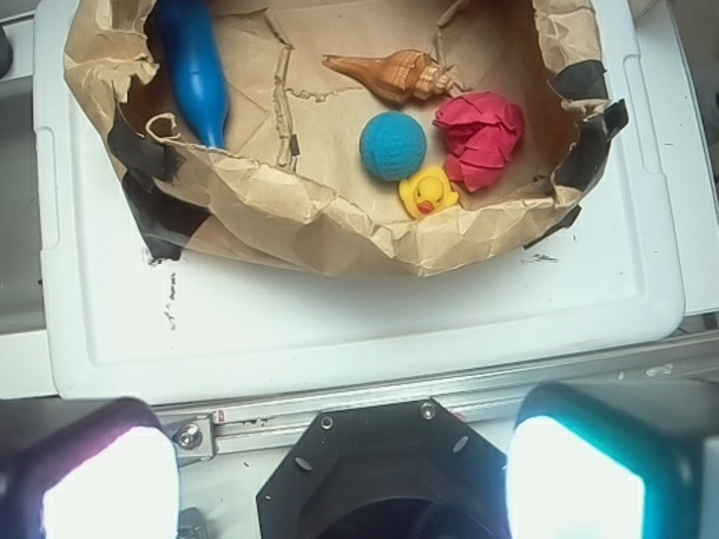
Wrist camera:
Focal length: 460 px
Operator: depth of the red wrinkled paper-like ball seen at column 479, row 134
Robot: Roughly 26.9 centimetres.
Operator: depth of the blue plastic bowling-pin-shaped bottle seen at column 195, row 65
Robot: Roughly 27.5 centimetres.
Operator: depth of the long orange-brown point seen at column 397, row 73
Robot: Roughly 28.4 centimetres.
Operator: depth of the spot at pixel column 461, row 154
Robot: Roughly 27.4 centimetres.
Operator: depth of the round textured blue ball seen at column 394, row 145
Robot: Roughly 27.3 centimetres.
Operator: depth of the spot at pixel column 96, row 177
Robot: Roughly 30.3 centimetres.
